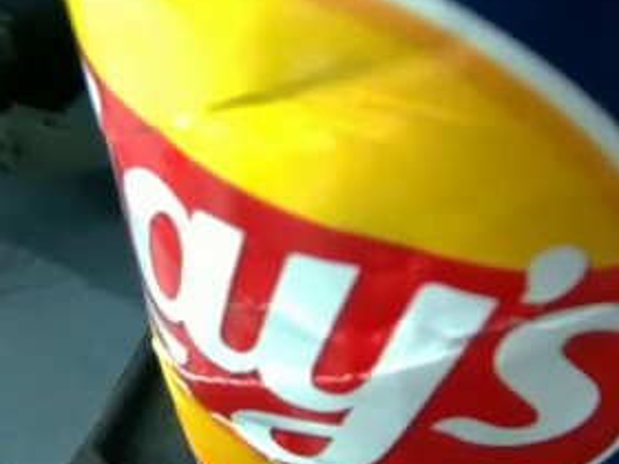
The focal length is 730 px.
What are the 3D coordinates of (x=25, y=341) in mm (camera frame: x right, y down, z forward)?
(-175, 68, 448)

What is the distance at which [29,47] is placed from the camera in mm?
372

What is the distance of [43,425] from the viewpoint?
0.399 meters

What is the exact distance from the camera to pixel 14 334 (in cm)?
45.4

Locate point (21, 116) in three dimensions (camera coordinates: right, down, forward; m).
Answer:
(-0.134, -0.054, 0.344)

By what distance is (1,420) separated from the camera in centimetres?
40.3

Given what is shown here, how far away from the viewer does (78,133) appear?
0.336 metres

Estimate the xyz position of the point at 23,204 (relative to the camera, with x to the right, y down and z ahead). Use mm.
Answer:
(-216, -20, 554)

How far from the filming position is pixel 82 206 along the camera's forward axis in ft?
1.799

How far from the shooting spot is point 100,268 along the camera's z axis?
1.629ft

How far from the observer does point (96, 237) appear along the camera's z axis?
0.521m

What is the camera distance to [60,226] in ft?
1.744
